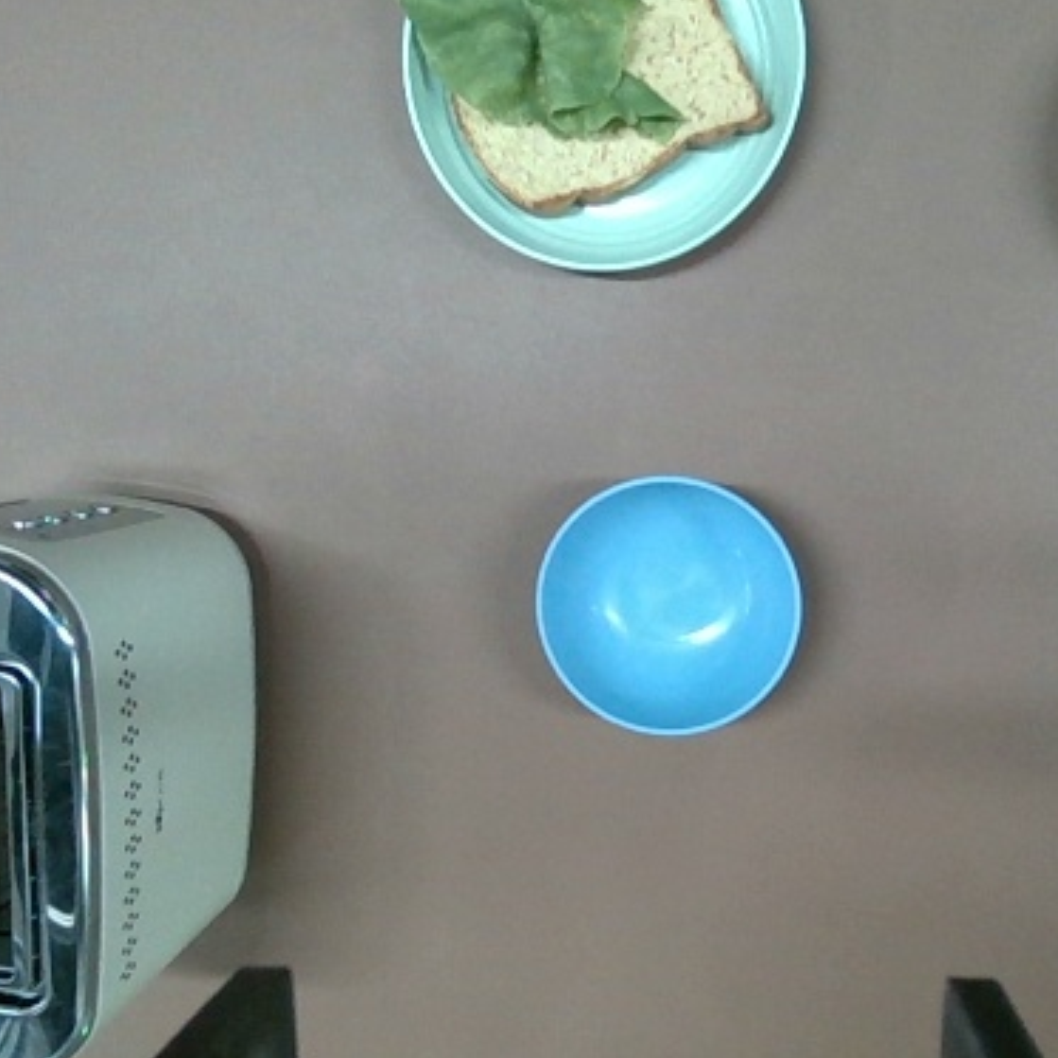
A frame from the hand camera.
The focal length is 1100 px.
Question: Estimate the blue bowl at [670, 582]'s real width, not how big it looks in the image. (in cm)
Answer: ~13.7 cm.

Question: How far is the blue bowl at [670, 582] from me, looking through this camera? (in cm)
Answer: ~60.4 cm.

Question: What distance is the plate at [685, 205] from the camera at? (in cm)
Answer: ~56.3 cm.

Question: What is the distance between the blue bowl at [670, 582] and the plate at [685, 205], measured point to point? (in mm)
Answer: ~197 mm.

